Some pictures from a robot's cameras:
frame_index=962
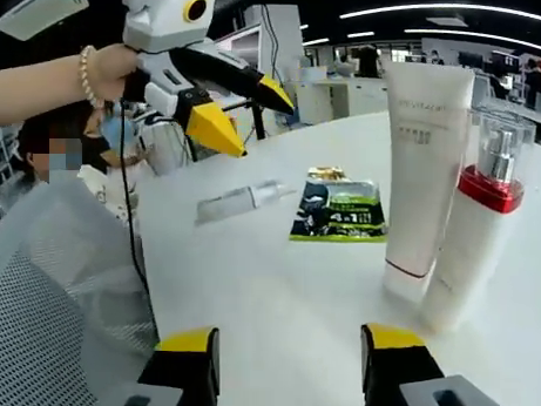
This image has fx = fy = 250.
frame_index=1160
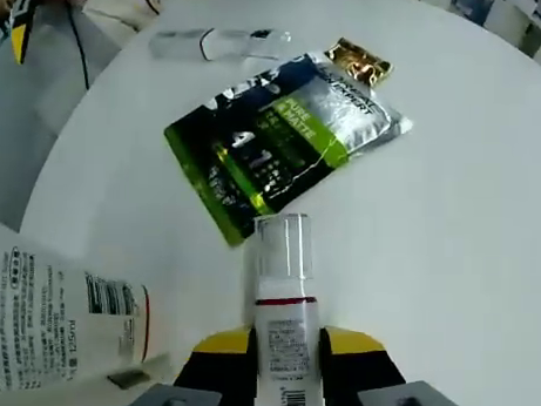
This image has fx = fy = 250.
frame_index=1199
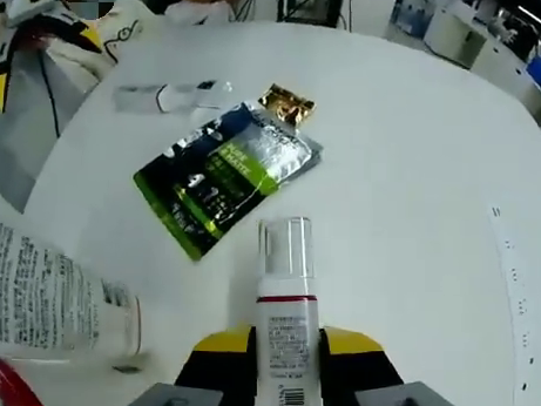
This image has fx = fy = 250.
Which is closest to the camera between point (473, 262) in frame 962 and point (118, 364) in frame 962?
point (473, 262) in frame 962
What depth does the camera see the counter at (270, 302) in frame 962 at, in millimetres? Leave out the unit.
219
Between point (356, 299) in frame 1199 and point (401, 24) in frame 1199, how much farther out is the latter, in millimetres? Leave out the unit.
2471
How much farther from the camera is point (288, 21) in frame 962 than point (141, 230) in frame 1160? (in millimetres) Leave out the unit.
3719
